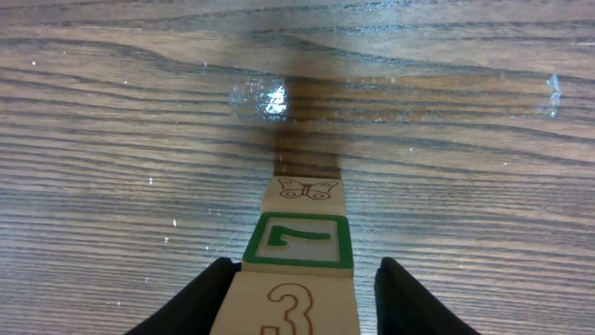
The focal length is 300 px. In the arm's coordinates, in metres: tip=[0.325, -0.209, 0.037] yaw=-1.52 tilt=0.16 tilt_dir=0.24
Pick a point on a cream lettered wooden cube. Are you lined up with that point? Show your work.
Cream lettered wooden cube: pixel (275, 303)
Spot straight below the gripper: (299, 211)
Offset right in the picture ≈ -0.003 m
Offset up in the picture ≈ 0.012 m (measured parallel to the ground, though from here the point appears below the landing spot)
Picture right, in the arm's axes = (cos(yaw), sin(yaw)) = (cos(-1.52), sin(-1.52)) = (0.051, -0.999)
Picture up, in the arm's axes = (-sin(yaw), cos(yaw)) = (0.999, 0.051)
Move = offset right × picture right + offset up × picture up = -0.003 × (0.051, -0.999) + 0.012 × (0.999, 0.051) = (0.012, 0.004) m
Target = tip + move = (0.325, -0.209) + (0.012, 0.004) = (0.337, -0.205) m
Length of the move = √(0.012² + 0.004²) = 0.013 m
Lined up (within 0.02 m)? 0.013 < 0.02, so yes
